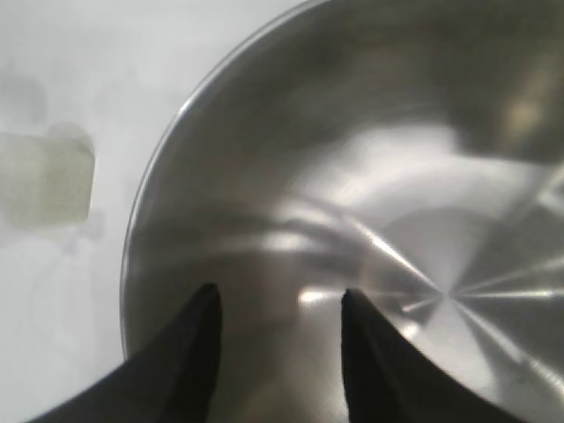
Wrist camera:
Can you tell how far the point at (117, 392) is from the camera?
around 7.3 centimeters
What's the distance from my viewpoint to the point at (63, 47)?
around 28.7 centimeters
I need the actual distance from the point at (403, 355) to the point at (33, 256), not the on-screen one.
around 27.7 centimeters
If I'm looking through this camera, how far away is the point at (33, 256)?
around 29.4 centimeters
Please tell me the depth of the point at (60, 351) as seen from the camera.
around 28.2 centimeters
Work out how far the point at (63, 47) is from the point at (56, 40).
around 0.8 centimeters
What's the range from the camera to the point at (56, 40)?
around 28.9 centimeters
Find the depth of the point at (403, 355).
around 8.8 centimeters
